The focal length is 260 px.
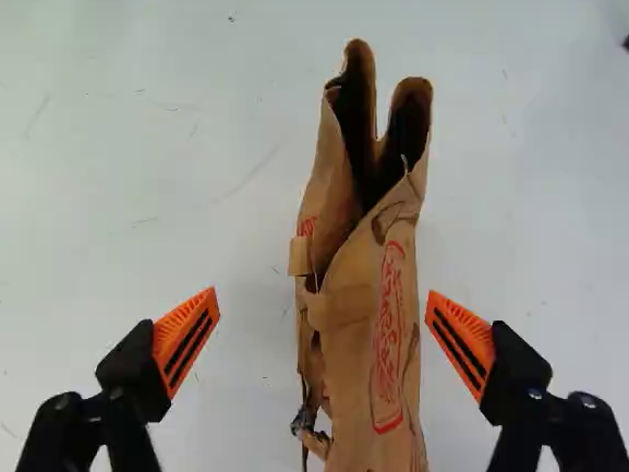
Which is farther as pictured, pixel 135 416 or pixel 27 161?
pixel 27 161

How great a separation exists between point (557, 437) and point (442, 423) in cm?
39.4

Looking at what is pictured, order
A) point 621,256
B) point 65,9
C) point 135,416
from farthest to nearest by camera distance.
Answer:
point 65,9 > point 621,256 > point 135,416

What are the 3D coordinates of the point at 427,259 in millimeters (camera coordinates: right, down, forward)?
(186, 40, 421)

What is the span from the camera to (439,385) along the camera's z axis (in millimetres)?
408

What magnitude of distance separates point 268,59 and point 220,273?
1.215 feet

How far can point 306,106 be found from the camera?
44.3 centimetres

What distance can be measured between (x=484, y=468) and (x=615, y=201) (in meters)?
0.497

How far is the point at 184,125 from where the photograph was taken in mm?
449

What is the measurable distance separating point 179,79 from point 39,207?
0.323 m

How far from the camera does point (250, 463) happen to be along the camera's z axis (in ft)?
1.346

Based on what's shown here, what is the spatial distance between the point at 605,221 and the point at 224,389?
69.2 cm

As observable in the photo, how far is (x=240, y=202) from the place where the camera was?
0.438 metres

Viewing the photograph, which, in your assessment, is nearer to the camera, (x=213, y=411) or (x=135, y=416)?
(x=135, y=416)

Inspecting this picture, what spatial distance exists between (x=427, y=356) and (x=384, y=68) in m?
0.488

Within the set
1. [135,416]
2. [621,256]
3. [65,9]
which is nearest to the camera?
[135,416]

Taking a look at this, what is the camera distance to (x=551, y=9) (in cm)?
43.9

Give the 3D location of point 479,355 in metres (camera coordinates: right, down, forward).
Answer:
(0.077, 0.056, 0.118)

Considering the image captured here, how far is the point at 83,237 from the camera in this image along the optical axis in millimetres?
445

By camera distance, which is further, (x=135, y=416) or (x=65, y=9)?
(x=65, y=9)

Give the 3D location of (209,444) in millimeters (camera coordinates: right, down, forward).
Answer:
(-168, 334, 415)

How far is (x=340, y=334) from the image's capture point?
14.3 centimetres

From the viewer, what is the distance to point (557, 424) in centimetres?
9.4
